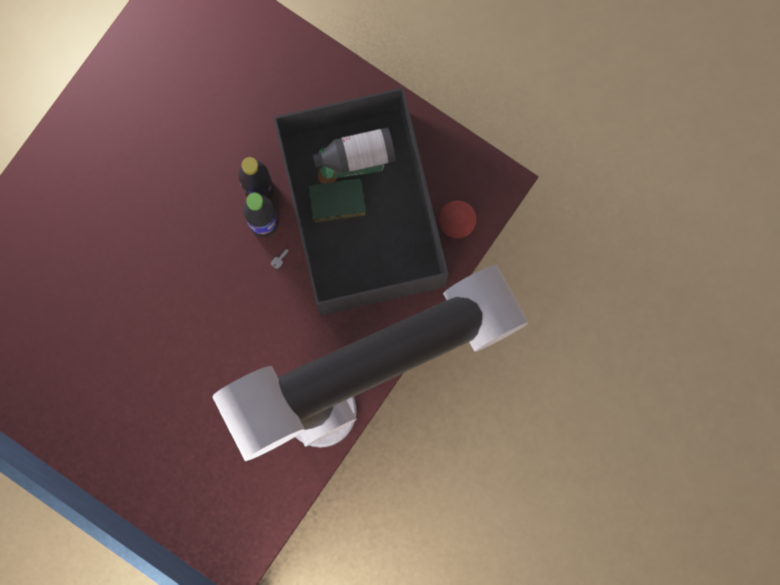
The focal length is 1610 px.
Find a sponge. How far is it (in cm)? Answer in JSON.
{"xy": [337, 200], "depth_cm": 324.6}
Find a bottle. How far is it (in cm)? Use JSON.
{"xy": [255, 178], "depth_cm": 311.5}
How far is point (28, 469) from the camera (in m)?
2.928
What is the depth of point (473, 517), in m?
3.807
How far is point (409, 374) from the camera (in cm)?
385.4
